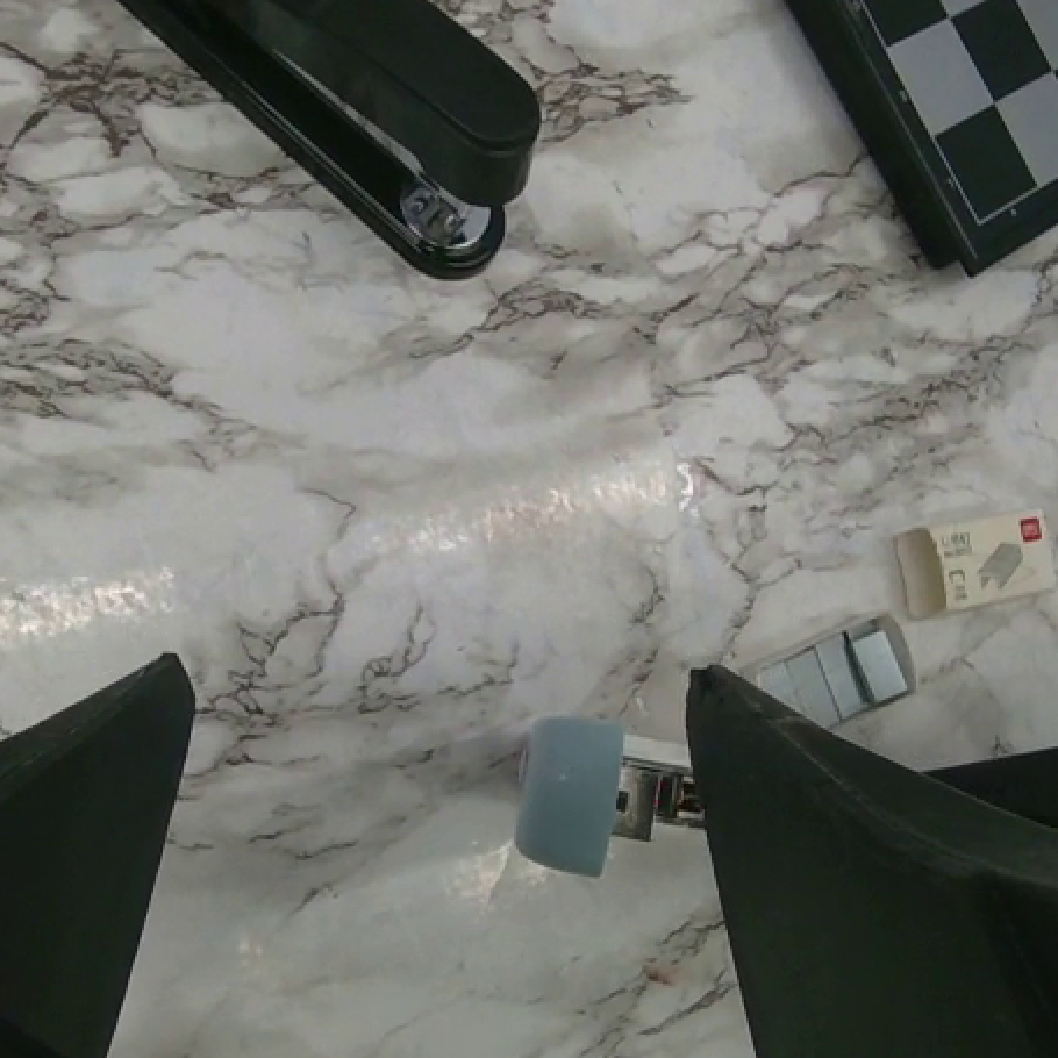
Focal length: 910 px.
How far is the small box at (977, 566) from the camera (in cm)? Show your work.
Physical size ≈ 2.9 cm
Edges: (968, 521), (985, 603)
Apparent size = √((985 − 968)² + (603 − 521)²) = 84 px
Depth = focal length × physical size / apparent size = 910 × 2.9 / 84 = 31.4 cm
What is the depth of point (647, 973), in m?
0.279
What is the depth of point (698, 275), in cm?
31.2
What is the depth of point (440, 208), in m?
0.274
